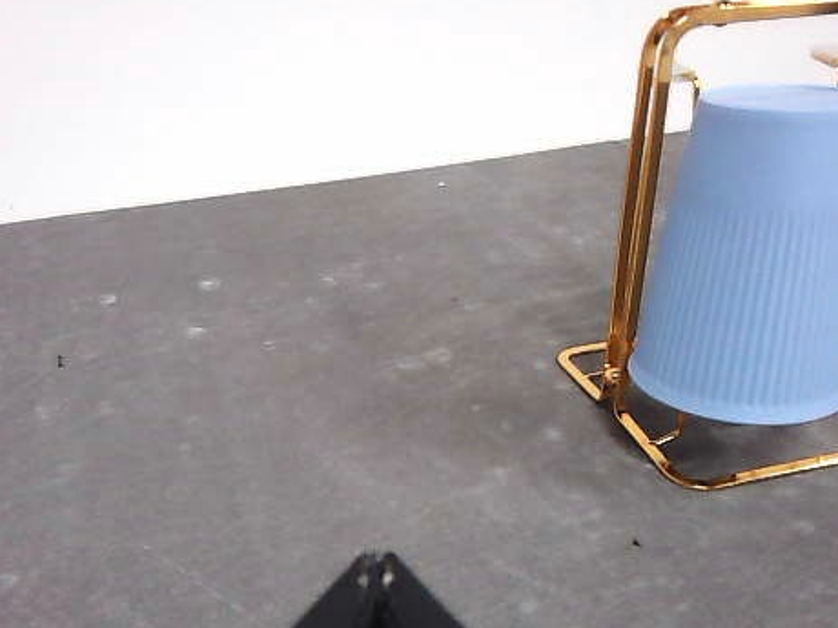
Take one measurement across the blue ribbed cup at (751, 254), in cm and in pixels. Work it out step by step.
Physical span ≈ 11.5 cm
Edge pixels: (736, 420), (768, 83)
Apparent span = √((768 - 736)² + (420 - 83)²) = 339 px
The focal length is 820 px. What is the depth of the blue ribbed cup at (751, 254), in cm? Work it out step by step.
Distance = focal length × physical span / apparent span = 820 × 11.5 / 339 = 27.8 cm
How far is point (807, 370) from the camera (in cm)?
28.8
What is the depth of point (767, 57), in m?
0.786
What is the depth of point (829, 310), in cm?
28.3
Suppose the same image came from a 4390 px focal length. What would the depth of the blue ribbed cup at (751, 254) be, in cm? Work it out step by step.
Distance = focal length × physical span / apparent span = 4390 × 11.5 / 339 = 148.9 cm
